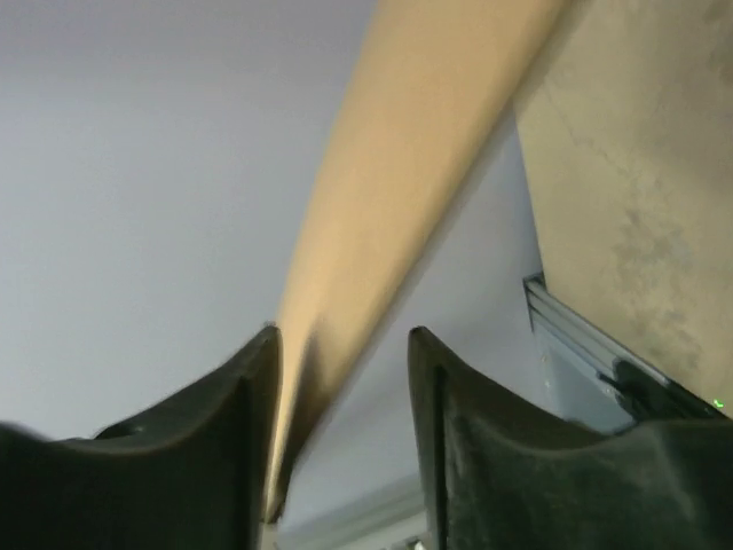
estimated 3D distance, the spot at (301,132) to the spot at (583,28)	30.2 centimetres.
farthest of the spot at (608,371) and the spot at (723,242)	The spot at (608,371).
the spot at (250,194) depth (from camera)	58.6 centimetres.
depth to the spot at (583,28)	42.1 centimetres.
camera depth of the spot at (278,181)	58.8 centimetres.
